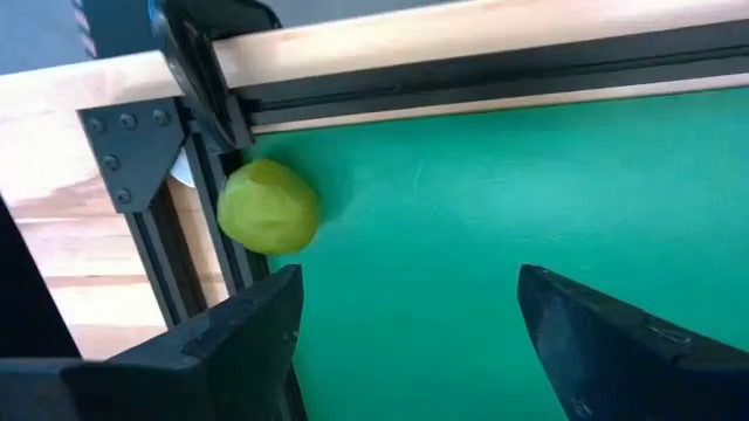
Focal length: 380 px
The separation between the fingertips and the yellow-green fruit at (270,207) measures 96 mm.
